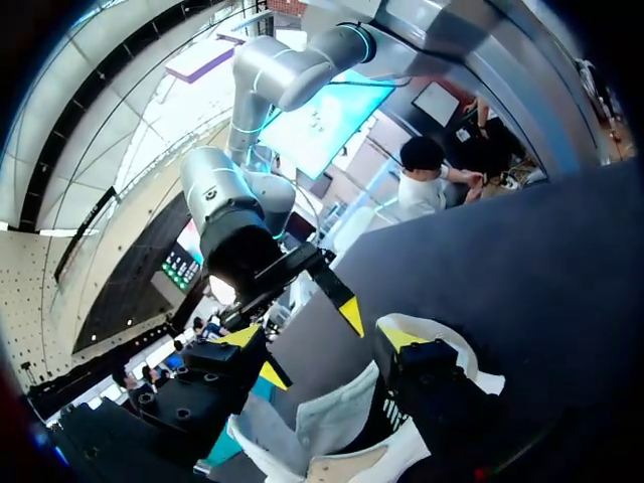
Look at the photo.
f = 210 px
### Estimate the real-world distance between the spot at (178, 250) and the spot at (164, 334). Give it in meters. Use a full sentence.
The straight-line distance between the spot at (178, 250) and the spot at (164, 334) is 3.09 m.

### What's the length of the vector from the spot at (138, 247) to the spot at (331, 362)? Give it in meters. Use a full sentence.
Taking depth into account, the spot at (138, 247) and the spot at (331, 362) are 6.79 m apart.

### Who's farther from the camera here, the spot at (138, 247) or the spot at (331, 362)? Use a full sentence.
Between the spot at (138, 247) and the spot at (331, 362), the greater distance from the camera belongs to the spot at (138, 247).

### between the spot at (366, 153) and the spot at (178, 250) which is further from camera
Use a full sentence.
When the spot at (366, 153) and the spot at (178, 250) are compared by camera distance, the farther is the spot at (178, 250).

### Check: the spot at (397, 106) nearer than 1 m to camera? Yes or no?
no

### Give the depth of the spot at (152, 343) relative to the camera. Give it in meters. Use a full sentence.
The spot at (152, 343) appears at a camera distance of 5.04 m.

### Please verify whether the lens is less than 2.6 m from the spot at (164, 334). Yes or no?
no

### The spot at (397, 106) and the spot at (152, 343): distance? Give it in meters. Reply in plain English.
Straight-line distance, the spot at (397, 106) to the spot at (152, 343): 8.64 m.

